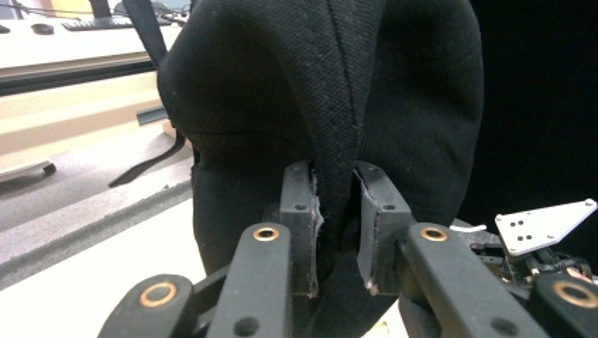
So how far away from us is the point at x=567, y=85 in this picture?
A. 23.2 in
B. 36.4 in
B
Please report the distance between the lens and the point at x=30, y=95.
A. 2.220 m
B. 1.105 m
B
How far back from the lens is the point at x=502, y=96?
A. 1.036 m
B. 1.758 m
A
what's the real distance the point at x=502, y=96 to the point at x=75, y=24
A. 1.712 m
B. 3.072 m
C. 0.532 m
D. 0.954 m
A
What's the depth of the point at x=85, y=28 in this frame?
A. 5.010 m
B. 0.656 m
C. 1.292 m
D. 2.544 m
C
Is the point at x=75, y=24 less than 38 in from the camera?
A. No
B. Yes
A
